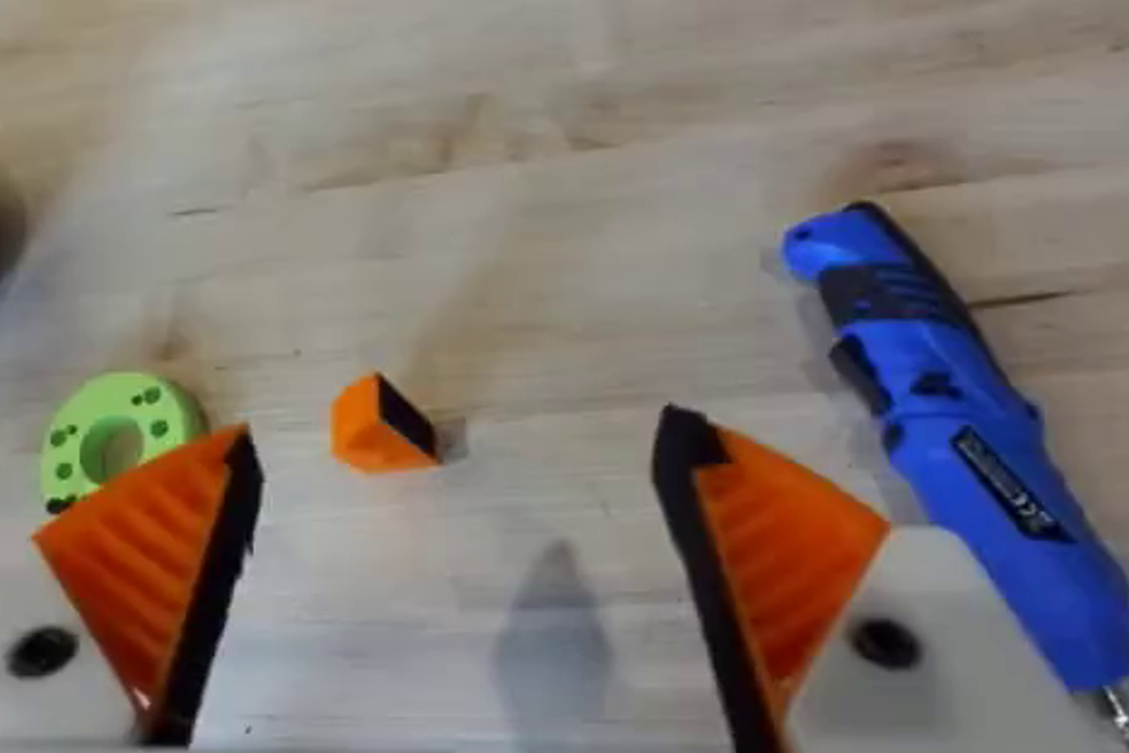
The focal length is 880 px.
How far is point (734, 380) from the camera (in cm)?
41.2
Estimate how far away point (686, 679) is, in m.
0.379
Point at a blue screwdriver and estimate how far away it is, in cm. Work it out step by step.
Position in the image: (913, 358)
Endpoints: (930, 514), (1043, 435)
Apparent size = √((1043 - 930)² + (514 - 435)²) = 138 px
Real size ≈ 5.2 cm
Distance from the camera = focal length · real size / apparent size = 880 · 5.2 / 138 = 33.2 cm
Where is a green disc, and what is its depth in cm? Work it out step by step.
Position in the image: (129, 418)
Endpoints: (42, 464), (180, 389)
Apparent size = √((180 - 42)² + (464 - 389)²) = 157 px
Real size ≈ 8.6 cm
Distance from the camera = focal length · real size / apparent size = 880 · 8.6 / 157 = 48.2 cm
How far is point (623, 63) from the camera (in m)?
0.479
